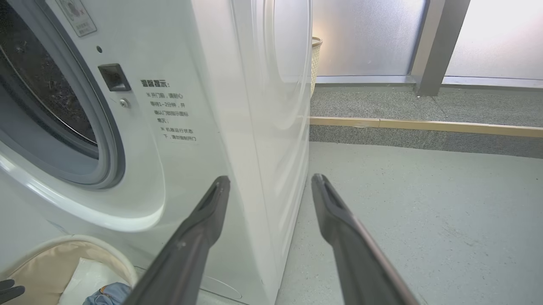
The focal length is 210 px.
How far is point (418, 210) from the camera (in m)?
0.609
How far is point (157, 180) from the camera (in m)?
0.250
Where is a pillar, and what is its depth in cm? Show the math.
Pixel: (436, 42)
Edge pixels: (419, 39), (453, 51)
Apparent size = √((453 - 419)² + (51 - 39)²) = 36 px
Physical size ≈ 14.2 cm
Distance = focal length × physical size / apparent size = 210 × 14.2 / 36 = 82.8 cm
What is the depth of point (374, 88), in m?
0.993
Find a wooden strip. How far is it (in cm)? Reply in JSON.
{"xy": [424, 124], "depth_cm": 77.1}
